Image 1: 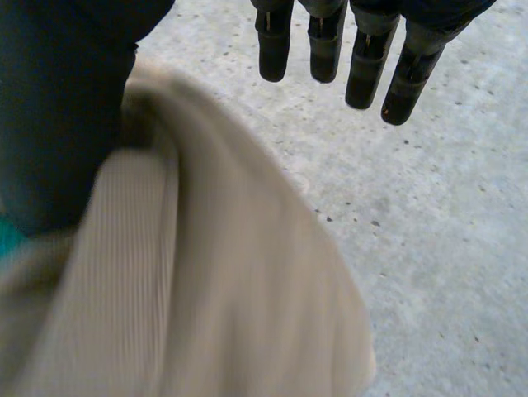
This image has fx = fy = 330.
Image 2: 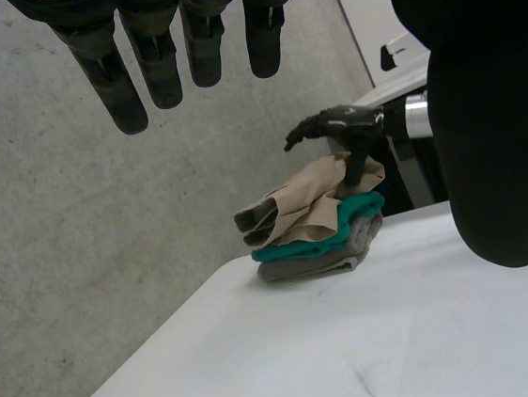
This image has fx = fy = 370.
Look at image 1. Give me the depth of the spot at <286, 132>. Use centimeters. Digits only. 55.4
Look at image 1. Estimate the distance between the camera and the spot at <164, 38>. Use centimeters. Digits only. 59.8
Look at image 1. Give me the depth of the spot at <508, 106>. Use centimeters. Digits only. 52.4
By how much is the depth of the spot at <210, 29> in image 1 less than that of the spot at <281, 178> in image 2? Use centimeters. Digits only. 73.0
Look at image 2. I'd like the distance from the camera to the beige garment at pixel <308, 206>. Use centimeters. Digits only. 55.0
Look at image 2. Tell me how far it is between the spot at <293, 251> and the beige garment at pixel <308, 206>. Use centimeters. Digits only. 10.5
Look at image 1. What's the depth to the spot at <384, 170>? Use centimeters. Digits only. 53.1
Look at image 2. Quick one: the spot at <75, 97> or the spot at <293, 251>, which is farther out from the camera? spot at <75, 97>
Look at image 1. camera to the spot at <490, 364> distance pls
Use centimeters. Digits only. 48.1
